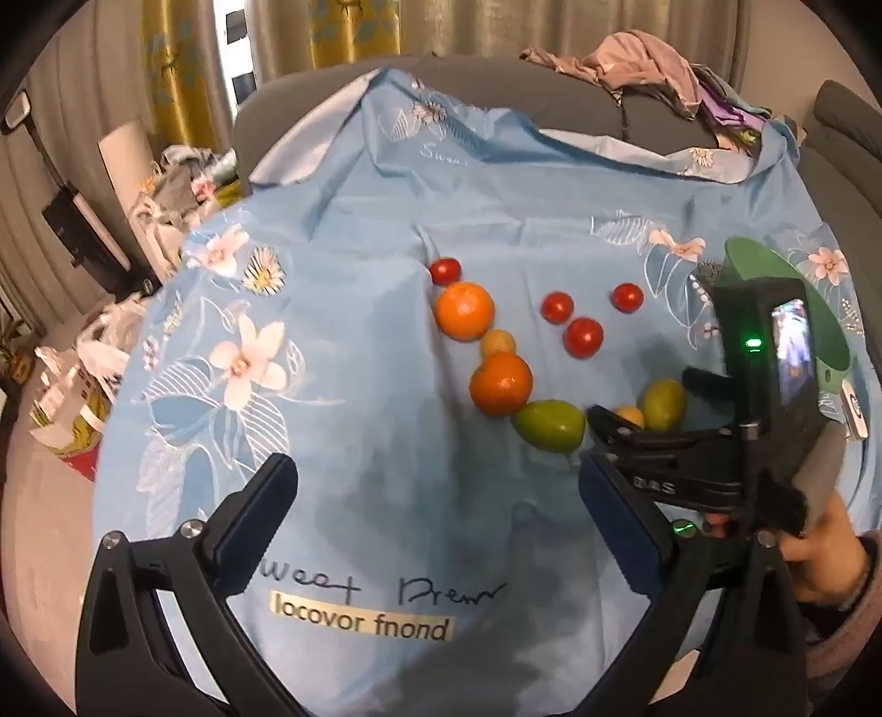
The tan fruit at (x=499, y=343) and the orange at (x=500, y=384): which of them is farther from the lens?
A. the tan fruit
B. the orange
A.
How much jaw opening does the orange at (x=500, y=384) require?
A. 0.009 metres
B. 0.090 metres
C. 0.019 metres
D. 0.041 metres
D.
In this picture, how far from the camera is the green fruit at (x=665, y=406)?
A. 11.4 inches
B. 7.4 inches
B.
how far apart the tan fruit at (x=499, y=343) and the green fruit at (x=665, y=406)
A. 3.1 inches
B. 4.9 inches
B.
